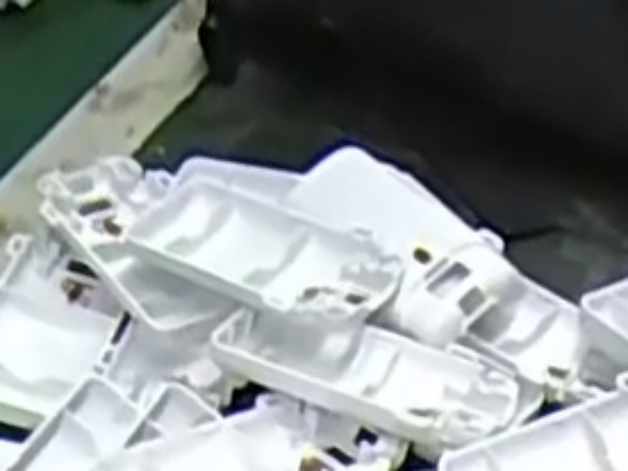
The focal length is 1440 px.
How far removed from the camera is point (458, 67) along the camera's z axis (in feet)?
1.940

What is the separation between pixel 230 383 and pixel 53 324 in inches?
3.14

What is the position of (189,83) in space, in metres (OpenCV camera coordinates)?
(-0.055, -0.068, 0.648)

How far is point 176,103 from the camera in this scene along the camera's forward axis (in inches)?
25.64

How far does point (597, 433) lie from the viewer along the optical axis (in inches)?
17.22

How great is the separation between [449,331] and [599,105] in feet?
0.442

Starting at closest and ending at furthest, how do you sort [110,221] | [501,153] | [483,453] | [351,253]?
[483,453]
[351,253]
[110,221]
[501,153]

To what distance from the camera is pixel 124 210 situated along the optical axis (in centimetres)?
54.7

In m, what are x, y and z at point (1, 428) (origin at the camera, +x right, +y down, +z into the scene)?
(-0.102, 0.063, 0.469)

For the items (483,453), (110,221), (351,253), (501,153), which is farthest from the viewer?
(501,153)

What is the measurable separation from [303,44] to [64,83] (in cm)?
18.5

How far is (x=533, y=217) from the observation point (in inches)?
23.11

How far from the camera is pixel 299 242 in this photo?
0.498 meters

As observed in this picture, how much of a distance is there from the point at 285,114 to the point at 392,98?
51 mm

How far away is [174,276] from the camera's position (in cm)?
49.4

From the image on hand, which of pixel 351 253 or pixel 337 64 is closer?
pixel 351 253

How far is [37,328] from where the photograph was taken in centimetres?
50.5

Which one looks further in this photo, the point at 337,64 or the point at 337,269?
the point at 337,64

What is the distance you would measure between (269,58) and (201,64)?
0.031 m

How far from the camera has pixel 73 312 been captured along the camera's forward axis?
20.35 inches

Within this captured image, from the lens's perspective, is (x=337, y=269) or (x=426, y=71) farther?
(x=426, y=71)

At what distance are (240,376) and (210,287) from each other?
1.43 inches

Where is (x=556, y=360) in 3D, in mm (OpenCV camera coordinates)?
(85, 44, 506)
